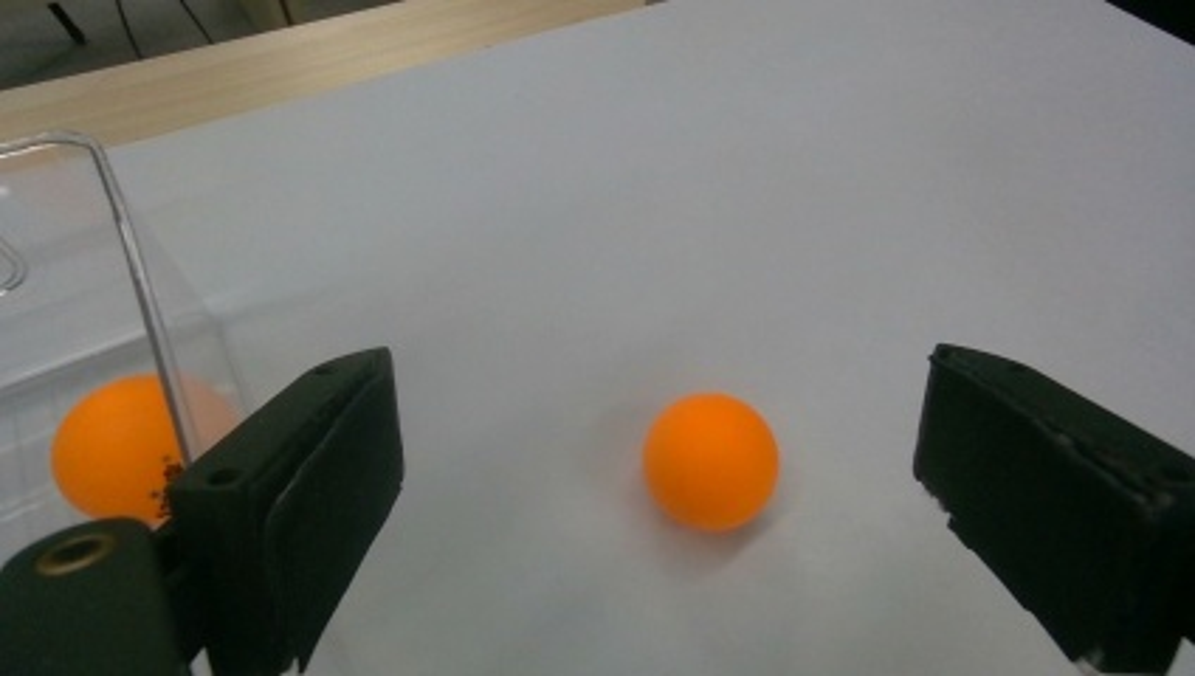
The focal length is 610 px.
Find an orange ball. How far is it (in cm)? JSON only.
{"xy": [711, 454], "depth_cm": 16.8}
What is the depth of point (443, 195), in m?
0.264
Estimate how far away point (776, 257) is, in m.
0.260
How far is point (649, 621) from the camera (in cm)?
17.6
